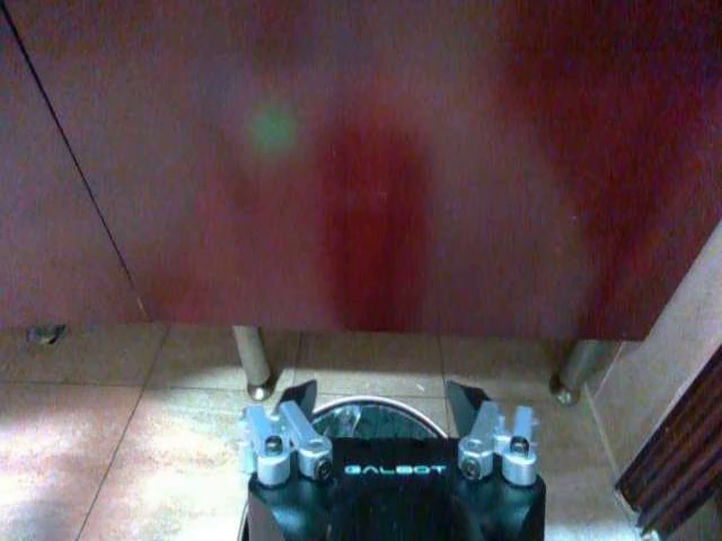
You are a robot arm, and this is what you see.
what is distance of the point at [210, 479] to the camera
In cm, please.
About 63.9 centimetres from the camera.
what is distance of the point at [61, 426] to the camera
In cm, please.
About 70.1 centimetres from the camera.
what is distance of the point at [59, 453] to the camera
In cm, please.
About 67.2 centimetres from the camera.
